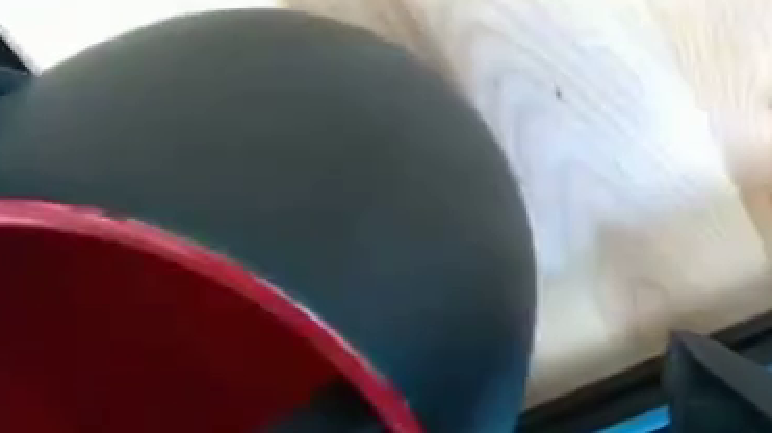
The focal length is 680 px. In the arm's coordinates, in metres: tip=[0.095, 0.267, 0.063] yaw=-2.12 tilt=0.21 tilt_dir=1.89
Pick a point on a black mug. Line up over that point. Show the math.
Black mug: pixel (200, 236)
Going straight down, the gripper lands at: (556, 176)
Gap right in the image ≈ -0.034 m
Gap up in the image ≈ 0.038 m, after correcting for the viewing angle (in raw pixels, the point is below the landing spot)
Image right, in the arm's axes = (cos(yaw), sin(yaw)) = (cos(-2.12), sin(-2.12)) = (-0.522, -0.853)
Image up, in the arm's axes = (-sin(yaw), cos(yaw)) = (0.853, -0.522)
Move = gap right × image right + gap up × image up = -0.034 × (-0.522, -0.853) + 0.038 × (0.853, -0.522) = (0.050, 0.009) m
Goal = tip + move = (0.095, 0.267) + (0.050, 0.009) = (0.145, 0.276) m
Distance to move = √(0.050² + 0.009²) = 0.051 m
Already lined up (within 0.02 m)? 0.051 ≥ 0.02, so no
